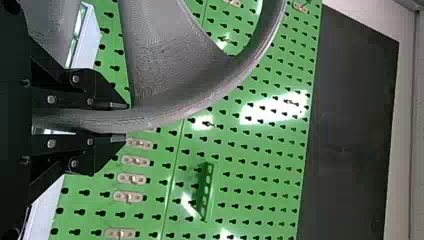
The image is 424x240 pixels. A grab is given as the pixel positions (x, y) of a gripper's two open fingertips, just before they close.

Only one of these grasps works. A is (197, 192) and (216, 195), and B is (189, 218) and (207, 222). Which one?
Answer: A

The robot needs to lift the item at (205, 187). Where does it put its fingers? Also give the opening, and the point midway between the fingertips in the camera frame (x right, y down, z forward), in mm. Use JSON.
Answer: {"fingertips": [[201, 168], [217, 191]], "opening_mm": 88, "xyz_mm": [-9, 173, 647]}

